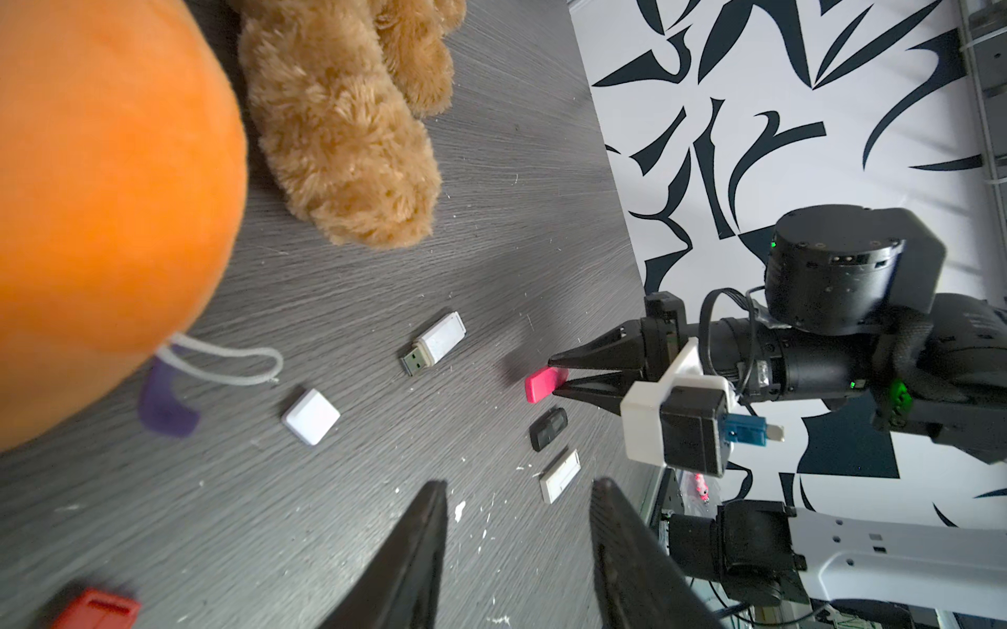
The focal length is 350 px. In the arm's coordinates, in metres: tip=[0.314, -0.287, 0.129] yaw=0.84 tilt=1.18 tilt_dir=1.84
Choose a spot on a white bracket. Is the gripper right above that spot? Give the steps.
White bracket: at (676, 381)
Going straight down, the gripper lands at: (315, 489)
Error right in the picture ≈ 0.117 m
Error up in the picture ≈ 0.047 m
Picture right, in the arm's axes = (cos(yaw), sin(yaw)) = (cos(0.84), sin(0.84)) = (0.667, 0.745)
Picture up, in the arm's axes = (-sin(yaw), cos(yaw)) = (-0.745, 0.667)
Move = error right × picture right + error up × picture up = 0.117 × (0.667, 0.745) + 0.047 × (-0.745, 0.667) = (0.043, 0.119) m
Goal = tip + move = (0.314, -0.287) + (0.043, 0.119) = (0.357, -0.168) m
Distance to move = √(0.043² + 0.119²) = 0.127 m
Lined up (within 0.02 m)? 0.127 ≥ 0.02, so no
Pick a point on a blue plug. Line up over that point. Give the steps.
Blue plug: at (744, 429)
Going straight down, the gripper lands at: (315, 489)
Error right in the picture ≈ 0.117 m
Error up in the picture ≈ 0.023 m
Picture right, in the arm's axes = (cos(yaw), sin(yaw)) = (cos(0.84), sin(0.84)) = (0.667, 0.745)
Picture up, in the arm's axes = (-sin(yaw), cos(yaw)) = (-0.745, 0.667)
Move = error right × picture right + error up × picture up = 0.117 × (0.667, 0.745) + 0.023 × (-0.745, 0.667) = (0.061, 0.103) m
Goal = tip + move = (0.314, -0.287) + (0.061, 0.103) = (0.375, -0.184) m
Distance to move = √(0.061² + 0.103²) = 0.120 m
Lined up already (within 0.02 m)? 0.120 ≥ 0.02, so no
